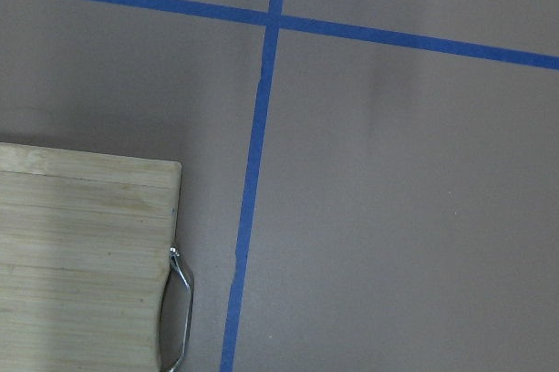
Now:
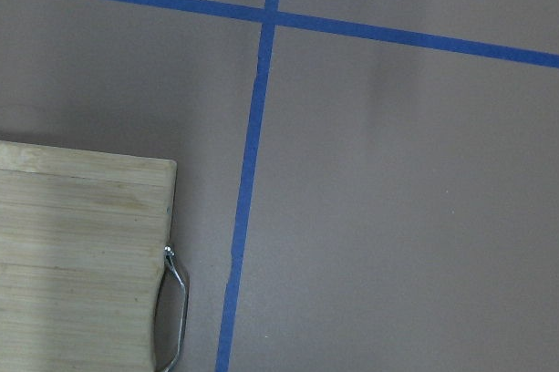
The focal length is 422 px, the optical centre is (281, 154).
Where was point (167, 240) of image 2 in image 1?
[172, 241]
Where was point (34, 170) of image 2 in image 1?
[41, 172]
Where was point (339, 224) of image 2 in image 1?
[342, 225]
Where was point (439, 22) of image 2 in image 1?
[440, 25]
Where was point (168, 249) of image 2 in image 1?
[173, 250]
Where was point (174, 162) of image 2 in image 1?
[179, 164]
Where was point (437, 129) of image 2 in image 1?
[439, 131]
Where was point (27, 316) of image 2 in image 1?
[34, 317]
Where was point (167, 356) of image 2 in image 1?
[172, 356]
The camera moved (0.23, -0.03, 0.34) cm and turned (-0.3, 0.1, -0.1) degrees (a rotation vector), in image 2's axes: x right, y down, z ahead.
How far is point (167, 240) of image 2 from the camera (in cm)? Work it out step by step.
In image 1: (172, 241)
Lens distortion: small
Without the rotation = (172, 241) rotated by (0.3, -0.1, 0.1) degrees = (171, 239)
Shift in x = 171 − 167 = 4 px, too small to triangulate
Estimated depth ≈ 31.0 cm
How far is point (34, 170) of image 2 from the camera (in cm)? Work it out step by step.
In image 1: (41, 172)
Lens distortion: small
Without the rotation = (41, 172) rotated by (0.3, -0.1, 0.1) degrees = (40, 169)
Shift in x = 40 − 34 = 6 px, too small to triangulate
Estimated depth ≈ 29.7 cm
